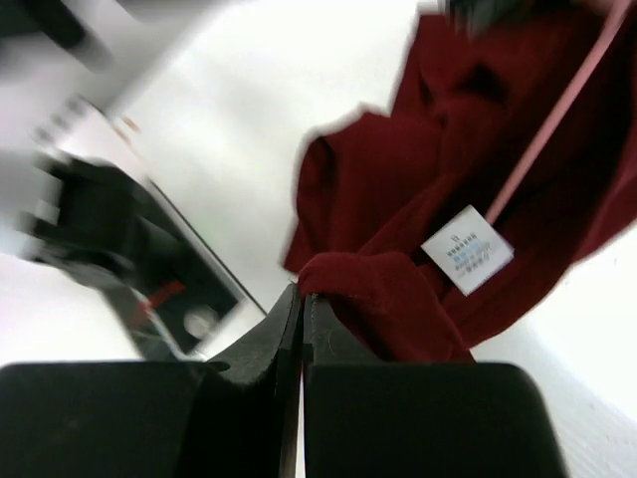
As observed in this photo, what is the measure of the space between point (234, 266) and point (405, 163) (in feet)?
0.622

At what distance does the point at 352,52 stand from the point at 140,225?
29.2cm

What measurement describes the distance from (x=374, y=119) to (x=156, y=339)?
29.8cm

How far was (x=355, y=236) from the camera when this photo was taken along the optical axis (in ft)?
1.039

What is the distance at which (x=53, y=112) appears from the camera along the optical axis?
55.2 cm

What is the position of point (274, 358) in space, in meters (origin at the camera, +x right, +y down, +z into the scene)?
(-0.009, 0.024, 0.080)

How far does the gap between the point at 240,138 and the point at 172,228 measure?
125 millimetres

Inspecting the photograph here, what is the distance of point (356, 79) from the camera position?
1.377 ft

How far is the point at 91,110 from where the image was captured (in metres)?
0.553

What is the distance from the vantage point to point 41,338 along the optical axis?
43.6 cm

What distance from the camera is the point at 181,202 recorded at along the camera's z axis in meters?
0.440

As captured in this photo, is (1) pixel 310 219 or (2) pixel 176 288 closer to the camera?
(1) pixel 310 219

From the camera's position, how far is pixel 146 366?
0.034m

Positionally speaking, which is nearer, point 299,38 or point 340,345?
point 340,345

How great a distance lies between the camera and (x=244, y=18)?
1.701 ft

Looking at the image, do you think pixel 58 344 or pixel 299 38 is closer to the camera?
pixel 58 344

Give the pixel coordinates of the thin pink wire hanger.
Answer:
[557,119]

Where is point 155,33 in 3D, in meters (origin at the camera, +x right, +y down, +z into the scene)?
(-0.240, -0.304, 0.567)
